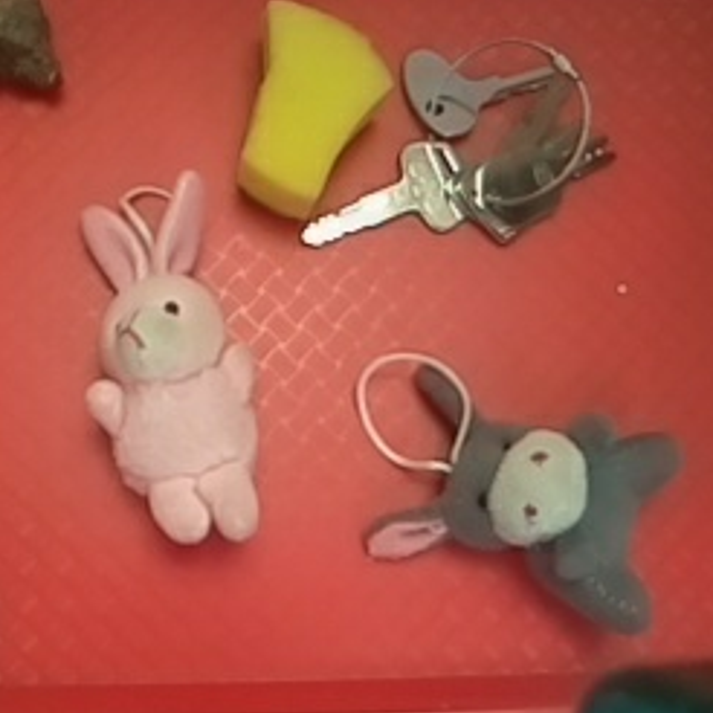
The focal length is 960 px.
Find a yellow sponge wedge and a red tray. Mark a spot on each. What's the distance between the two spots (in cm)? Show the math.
Yellow sponge wedge: at (311, 105), depth ≈ 27.8 cm
Red tray: at (210, 708), depth ≈ 27.2 cm
Offset across the image ≈ 17.7 cm
Depth offset = 27.8 - 27.2 = 0.6 cm
Total distance = sqrt(offset across the image^2 + depth offset^2) = sqrt(17.7^2 + 0.6^2) = 17.7 cm
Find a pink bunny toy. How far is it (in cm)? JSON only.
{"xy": [169, 369], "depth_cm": 25.9}
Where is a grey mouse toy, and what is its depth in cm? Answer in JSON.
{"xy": [543, 494], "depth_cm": 26.7}
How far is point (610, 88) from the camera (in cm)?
30.0
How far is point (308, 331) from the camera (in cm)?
29.1
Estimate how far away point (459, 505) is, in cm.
27.8
